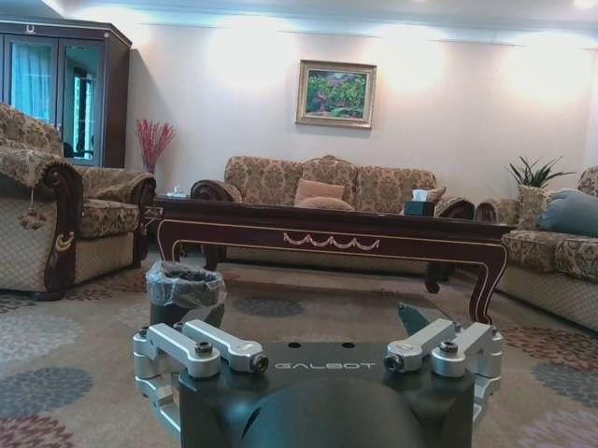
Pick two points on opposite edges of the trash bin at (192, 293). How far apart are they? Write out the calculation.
Physical size: about 24.8 cm
Edges: (147, 292), (225, 295)
Size in pixels = sqrt((225 - 147)^2 + (295 - 292)^2) = 78 px
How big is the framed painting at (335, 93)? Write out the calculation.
Physical size: about 78.6 cm
Edges: (299, 91), (374, 97)
Size in pixels = sqrt((374 - 299)^2 + (97 - 91)^2) = 75 px
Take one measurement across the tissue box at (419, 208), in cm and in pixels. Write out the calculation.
Physical size: about 16.6 cm
Edges: (404, 207), (433, 209)
Size in pixels = sqrt((433 - 404)^2 + (209 - 207)^2) = 29 px
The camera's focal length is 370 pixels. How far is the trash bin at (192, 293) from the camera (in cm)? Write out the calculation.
Depth = focal length * physical size / size in pixels = 370 * 24.8 / 78 = 117.6 cm
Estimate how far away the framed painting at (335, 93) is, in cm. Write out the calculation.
Depth = focal length * physical size / size in pixels = 370 * 78.6 / 75 = 387.8 cm
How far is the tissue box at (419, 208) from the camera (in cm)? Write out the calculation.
Depth = focal length * physical size / size in pixels = 370 * 16.6 / 29 = 211.8 cm
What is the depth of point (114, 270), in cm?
223.9
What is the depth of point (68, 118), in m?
3.58
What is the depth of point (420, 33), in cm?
375.0
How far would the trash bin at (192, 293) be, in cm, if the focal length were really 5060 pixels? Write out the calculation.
Depth = focal length * physical size / size in pixels = 5060 * 24.8 / 78 = 1608.8 cm
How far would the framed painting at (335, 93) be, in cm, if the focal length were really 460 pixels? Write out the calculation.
Depth = focal length * physical size / size in pixels = 460 * 78.6 / 75 = 482.1 cm
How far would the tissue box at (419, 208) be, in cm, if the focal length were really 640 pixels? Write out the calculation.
Depth = focal length * physical size / size in pixels = 640 * 16.6 / 29 = 366.3 cm
